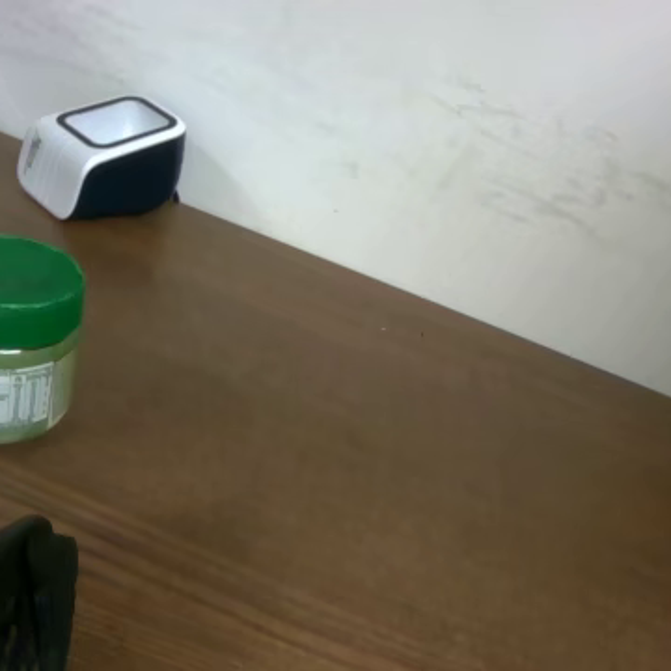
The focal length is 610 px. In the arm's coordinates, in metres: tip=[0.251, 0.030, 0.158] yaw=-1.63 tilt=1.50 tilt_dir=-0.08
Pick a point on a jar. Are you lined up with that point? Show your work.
Jar: at (2, 282)
Where the gripper would land if lowered vertically: below the image
Offset right in the image ~ -0.141 m
Offset up in the image ~ 0.177 m
Image right, in the arm's axes = (cos(yaw), sin(yaw)) = (cos(-1.63), sin(-1.63)) = (-0.059, -0.998)
Image up, in the arm's axes = (-sin(yaw), cos(yaw)) = (0.998, -0.059)
Move = offset right * image right + offset up * image up = -0.141 * (-0.059, -0.998) + 0.177 * (0.998, -0.059) = (0.185, 0.130) m
Target = tip + move = (0.251, 0.030) + (0.185, 0.130) = (0.436, 0.160) m
Length of the move = sqrt(0.185**2 + 0.130**2) = 0.226 m
Lined up (within 0.02 m)? 0.226 >= 0.02, so no
